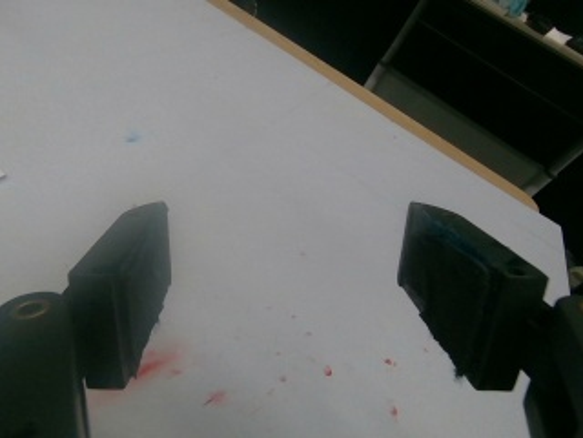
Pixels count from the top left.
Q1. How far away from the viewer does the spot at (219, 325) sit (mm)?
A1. Around 184 millimetres.

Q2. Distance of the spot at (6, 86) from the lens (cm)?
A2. Somewhere near 22.6 centimetres.

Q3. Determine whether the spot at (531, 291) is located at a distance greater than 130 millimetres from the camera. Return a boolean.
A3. false

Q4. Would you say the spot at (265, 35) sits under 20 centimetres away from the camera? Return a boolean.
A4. false

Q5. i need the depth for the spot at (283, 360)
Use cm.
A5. Approximately 18.8 centimetres.

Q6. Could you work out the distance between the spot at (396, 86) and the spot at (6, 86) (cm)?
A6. Around 168.1 centimetres, point to point.

